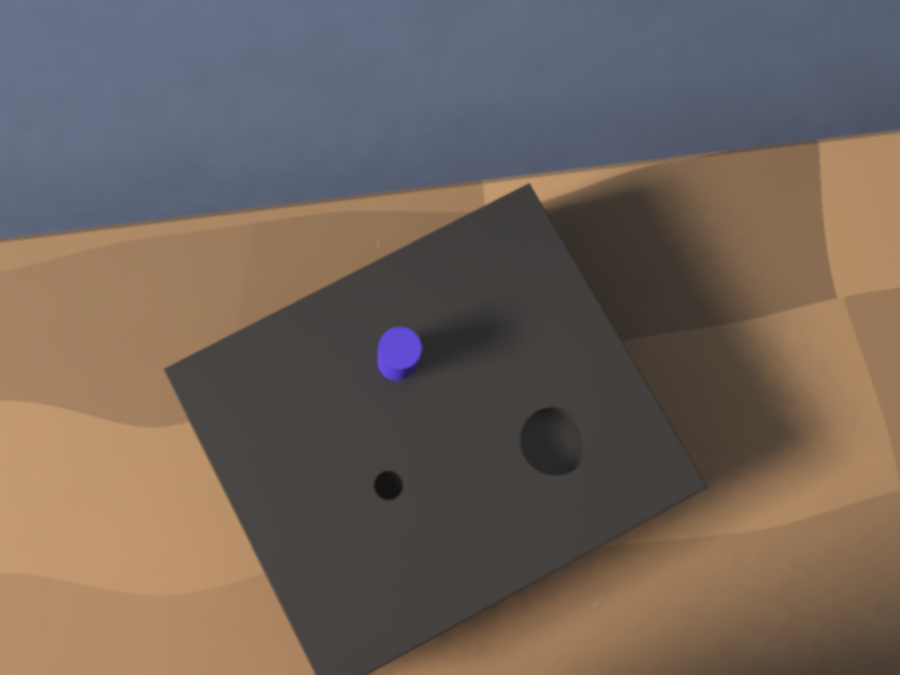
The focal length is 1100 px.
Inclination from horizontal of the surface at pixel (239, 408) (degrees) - 0 deg
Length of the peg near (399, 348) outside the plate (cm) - 2 centimeters
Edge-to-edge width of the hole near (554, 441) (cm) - 2 centimeters
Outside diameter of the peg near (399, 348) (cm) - 1 centimeter
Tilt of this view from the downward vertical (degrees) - 13 deg
